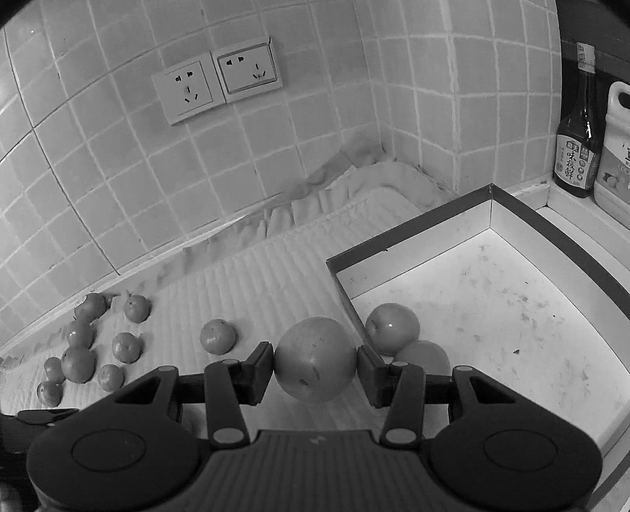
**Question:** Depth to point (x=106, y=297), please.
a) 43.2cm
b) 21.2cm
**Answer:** a) 43.2cm

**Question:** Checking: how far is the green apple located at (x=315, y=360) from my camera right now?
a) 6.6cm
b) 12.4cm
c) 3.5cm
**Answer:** b) 12.4cm

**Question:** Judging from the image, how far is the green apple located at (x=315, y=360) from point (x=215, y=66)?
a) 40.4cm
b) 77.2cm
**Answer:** a) 40.4cm

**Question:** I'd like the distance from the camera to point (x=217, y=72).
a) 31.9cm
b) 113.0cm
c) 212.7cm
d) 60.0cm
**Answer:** a) 31.9cm

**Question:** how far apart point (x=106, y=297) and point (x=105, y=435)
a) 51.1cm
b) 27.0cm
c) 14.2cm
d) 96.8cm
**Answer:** a) 51.1cm

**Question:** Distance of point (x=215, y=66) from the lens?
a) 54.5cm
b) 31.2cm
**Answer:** b) 31.2cm

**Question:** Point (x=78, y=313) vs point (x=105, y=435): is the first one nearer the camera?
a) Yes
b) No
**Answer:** b) No

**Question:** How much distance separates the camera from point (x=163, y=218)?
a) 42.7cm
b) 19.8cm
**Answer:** a) 42.7cm

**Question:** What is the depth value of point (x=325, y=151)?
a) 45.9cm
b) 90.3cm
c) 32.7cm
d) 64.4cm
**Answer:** a) 45.9cm

